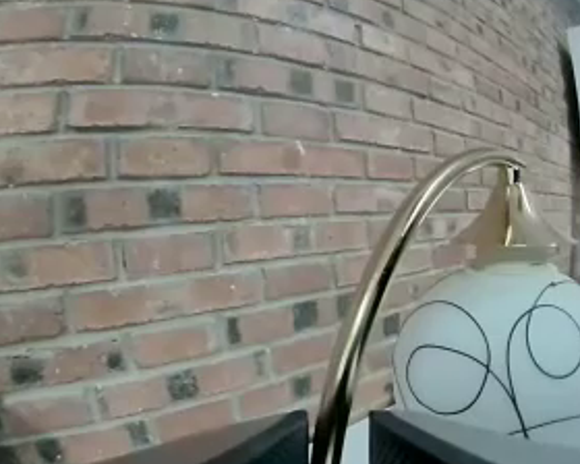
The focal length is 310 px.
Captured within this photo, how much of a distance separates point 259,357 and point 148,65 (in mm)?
414

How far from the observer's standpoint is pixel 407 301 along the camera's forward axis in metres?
0.56

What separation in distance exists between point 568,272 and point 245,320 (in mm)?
1347

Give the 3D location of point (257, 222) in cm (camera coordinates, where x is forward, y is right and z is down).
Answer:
(42.9, -4.4, -1.3)

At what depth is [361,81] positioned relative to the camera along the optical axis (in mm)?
498

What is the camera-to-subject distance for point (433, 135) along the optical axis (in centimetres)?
57.9

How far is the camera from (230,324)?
1.345 feet

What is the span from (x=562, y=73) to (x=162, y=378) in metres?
1.67

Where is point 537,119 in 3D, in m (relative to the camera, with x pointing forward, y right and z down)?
(0.818, 0.792, -0.393)

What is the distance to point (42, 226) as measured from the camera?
31.4cm

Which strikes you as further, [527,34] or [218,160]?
[527,34]

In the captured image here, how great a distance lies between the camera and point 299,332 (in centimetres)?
45.5

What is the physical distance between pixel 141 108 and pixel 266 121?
16.1cm

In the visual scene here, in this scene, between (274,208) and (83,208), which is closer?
(83,208)

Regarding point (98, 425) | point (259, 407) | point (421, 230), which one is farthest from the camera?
point (421, 230)

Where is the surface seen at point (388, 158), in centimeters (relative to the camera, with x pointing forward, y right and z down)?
(52.6, 17.0, -13.2)

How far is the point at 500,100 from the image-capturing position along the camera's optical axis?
0.70 metres

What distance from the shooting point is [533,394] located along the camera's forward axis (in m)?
0.10

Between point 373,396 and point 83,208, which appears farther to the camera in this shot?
point 373,396

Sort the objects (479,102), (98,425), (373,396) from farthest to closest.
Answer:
(479,102), (373,396), (98,425)

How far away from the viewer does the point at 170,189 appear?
1.239 ft

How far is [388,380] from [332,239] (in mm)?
303

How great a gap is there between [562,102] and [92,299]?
5.135ft
